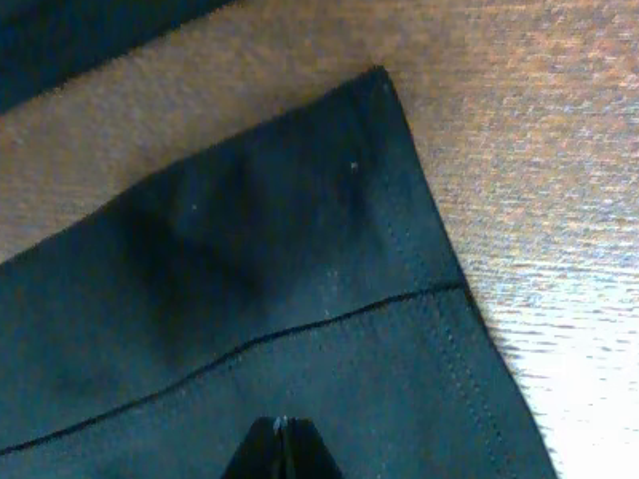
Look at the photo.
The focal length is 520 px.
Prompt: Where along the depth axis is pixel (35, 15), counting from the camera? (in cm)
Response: 12

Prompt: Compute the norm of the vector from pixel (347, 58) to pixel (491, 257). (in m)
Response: 0.05

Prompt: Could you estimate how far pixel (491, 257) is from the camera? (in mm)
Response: 119

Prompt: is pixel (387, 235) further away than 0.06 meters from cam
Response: yep

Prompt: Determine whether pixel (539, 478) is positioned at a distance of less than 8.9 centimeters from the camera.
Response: nope

